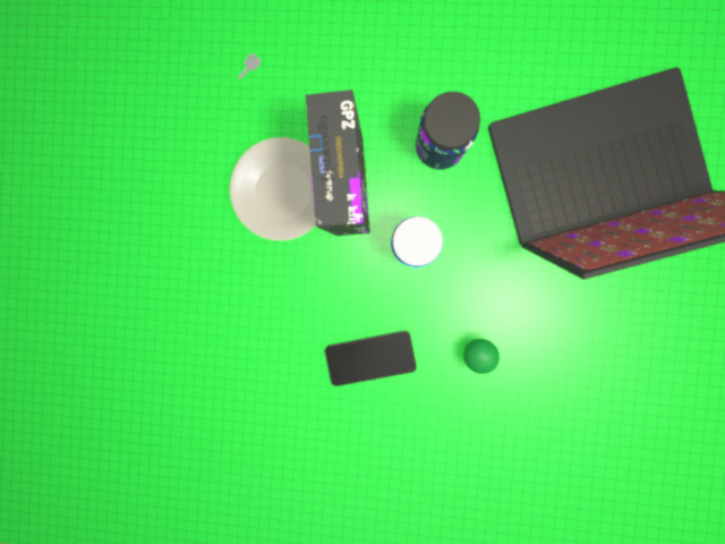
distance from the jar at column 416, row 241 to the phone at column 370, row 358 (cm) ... 22.5
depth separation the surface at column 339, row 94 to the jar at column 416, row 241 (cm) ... 9.6
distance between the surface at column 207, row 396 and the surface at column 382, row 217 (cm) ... 44.0
